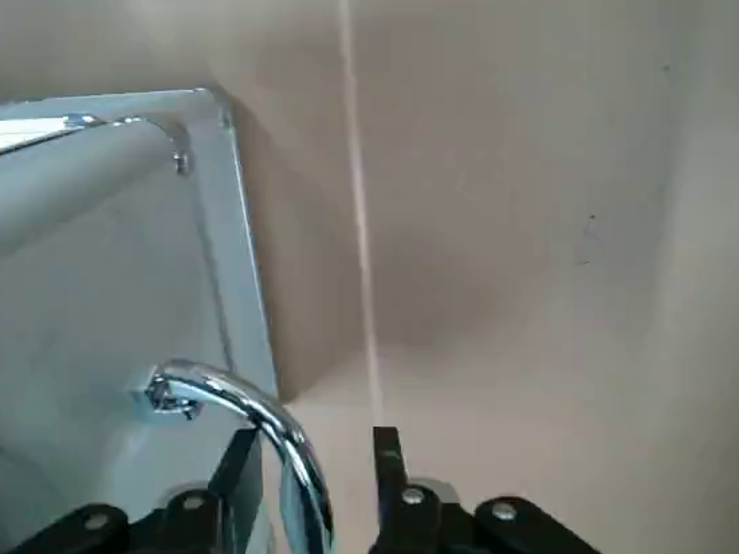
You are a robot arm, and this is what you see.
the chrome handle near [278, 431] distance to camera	154 millimetres
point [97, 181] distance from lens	145 millimetres
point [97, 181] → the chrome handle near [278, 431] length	90 millimetres
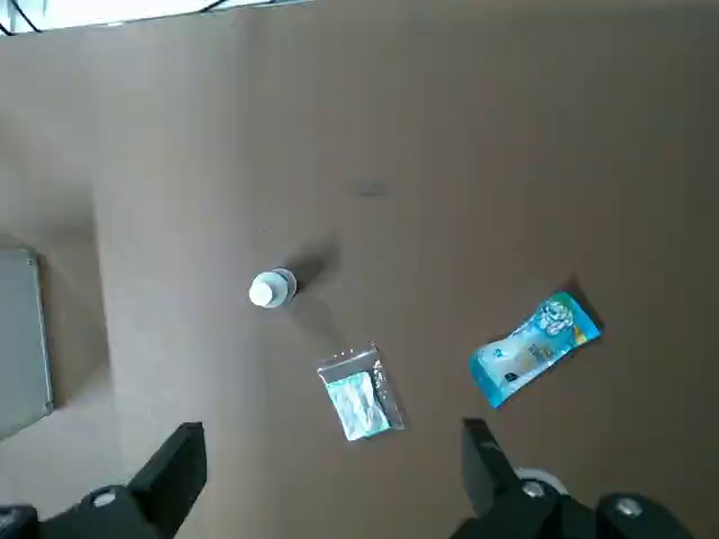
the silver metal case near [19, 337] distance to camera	586 millimetres
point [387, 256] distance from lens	589 millimetres
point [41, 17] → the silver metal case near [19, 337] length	456 millimetres
